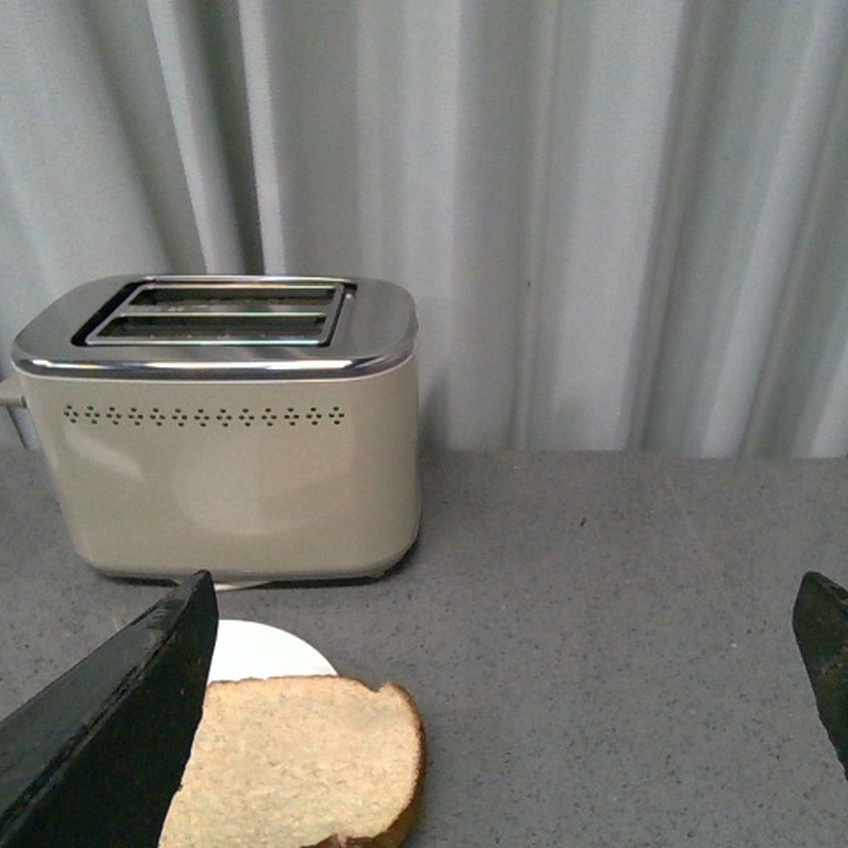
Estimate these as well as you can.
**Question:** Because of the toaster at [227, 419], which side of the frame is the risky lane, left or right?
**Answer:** Left.

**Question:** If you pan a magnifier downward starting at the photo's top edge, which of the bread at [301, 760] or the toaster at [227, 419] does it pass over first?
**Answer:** The toaster.

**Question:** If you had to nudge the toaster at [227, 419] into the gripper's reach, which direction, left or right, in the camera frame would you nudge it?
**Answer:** Right.

